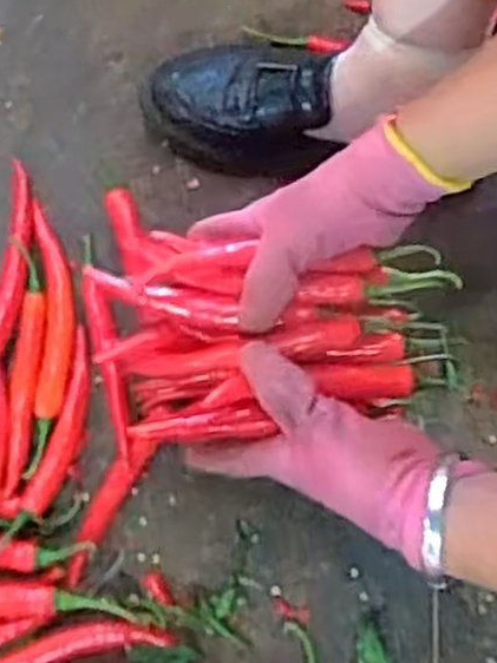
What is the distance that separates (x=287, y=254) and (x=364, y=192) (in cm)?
5.4

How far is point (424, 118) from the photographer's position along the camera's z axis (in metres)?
0.461

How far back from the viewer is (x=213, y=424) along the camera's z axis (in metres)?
0.538

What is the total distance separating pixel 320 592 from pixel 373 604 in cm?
3.5

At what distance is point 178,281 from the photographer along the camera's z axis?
1.753 ft

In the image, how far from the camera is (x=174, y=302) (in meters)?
0.534

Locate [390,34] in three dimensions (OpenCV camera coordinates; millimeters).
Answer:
(87, -181, 534)

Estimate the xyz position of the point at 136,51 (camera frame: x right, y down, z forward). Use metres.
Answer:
(-0.089, -0.221, 0.687)

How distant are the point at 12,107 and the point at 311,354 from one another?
0.316 metres

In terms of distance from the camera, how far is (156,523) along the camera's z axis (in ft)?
2.087

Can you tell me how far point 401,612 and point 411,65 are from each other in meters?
0.351

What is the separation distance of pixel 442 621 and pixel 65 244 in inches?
14.01

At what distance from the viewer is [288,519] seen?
0.637m

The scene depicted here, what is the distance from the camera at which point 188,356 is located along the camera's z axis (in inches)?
21.29

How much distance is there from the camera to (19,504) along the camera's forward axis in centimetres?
61.9

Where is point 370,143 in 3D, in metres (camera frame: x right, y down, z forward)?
(0.067, -0.105, 0.495)

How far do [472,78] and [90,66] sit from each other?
13.80 inches

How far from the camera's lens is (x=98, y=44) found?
686 millimetres
